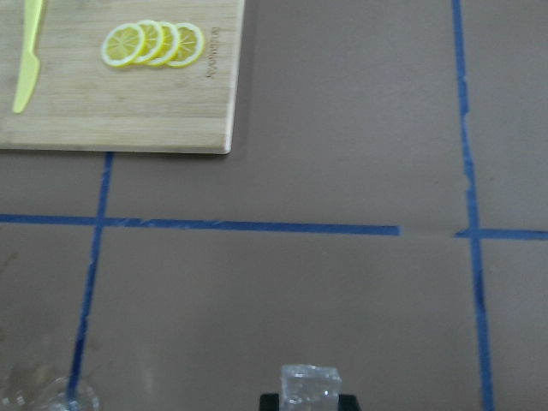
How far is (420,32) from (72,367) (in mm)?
527

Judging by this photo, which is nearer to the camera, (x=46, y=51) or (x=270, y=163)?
(x=270, y=163)

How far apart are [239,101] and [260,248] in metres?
0.174

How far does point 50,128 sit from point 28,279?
17.3cm

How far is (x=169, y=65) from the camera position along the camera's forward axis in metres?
0.459

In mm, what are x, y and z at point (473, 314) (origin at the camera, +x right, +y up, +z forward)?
(188, -105, 375)

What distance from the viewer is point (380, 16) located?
0.469 metres

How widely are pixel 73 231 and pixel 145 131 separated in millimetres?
138

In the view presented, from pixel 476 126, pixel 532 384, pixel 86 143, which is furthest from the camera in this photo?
pixel 86 143

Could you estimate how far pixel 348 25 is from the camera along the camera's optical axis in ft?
1.545

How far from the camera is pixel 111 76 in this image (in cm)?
46.9

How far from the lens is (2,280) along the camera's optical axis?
17.19 inches

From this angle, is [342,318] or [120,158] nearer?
[342,318]

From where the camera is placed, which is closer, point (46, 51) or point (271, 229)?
point (271, 229)

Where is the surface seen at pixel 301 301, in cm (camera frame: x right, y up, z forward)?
(2.7, -9.8, 39.5)

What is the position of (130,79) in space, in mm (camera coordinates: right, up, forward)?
(-170, 147, 465)

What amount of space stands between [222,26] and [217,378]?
389 millimetres

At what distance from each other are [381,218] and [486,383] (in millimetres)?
177

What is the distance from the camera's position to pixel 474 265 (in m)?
0.386

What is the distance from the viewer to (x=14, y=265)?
44.0 cm

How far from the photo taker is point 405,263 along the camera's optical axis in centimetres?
39.4

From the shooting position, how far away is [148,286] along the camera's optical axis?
416 millimetres

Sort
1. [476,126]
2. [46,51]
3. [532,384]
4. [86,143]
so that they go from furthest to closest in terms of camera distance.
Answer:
[46,51] > [86,143] > [476,126] > [532,384]
